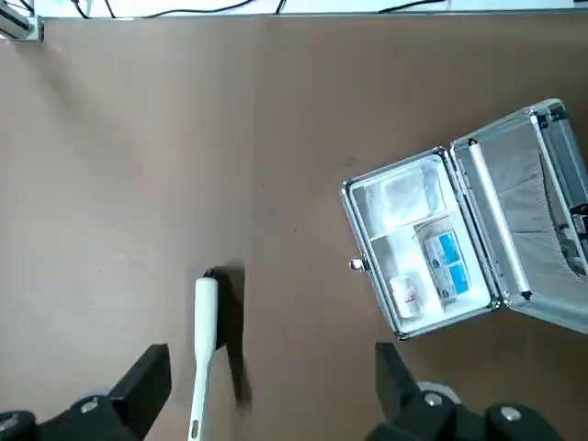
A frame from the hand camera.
The brush @ (203, 349) appears at a camera distance of 24 inches.
The actual distance between the surface at (250, 225) and the brush @ (203, 349) is close to 9 inches.
The surface at (214, 88) is at a depth of 25 inches.
The camera is separated from the surface at (250, 225) by 25 inches.
Measured from the camera, the surface at (292, 376) is 26 inches away.
In camera coordinates, the surface at (240, 416) has a depth of 26 inches.
